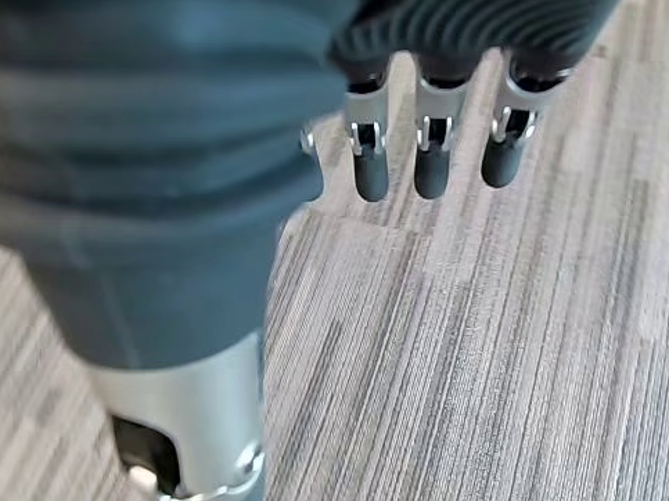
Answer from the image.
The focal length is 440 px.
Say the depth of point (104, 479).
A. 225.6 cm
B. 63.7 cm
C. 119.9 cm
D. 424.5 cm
B

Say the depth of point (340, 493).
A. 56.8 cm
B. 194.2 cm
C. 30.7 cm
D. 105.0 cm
A

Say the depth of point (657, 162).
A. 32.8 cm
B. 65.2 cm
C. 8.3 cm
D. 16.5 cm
B

